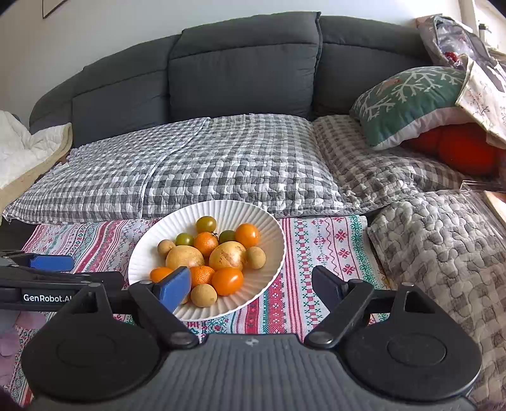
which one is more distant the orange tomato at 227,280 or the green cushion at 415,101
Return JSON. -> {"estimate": "green cushion"}
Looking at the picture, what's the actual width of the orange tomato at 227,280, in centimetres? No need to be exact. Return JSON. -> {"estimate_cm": 4}
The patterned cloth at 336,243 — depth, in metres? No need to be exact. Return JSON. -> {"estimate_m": 0.32}
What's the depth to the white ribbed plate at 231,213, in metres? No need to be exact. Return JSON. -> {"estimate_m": 0.37}
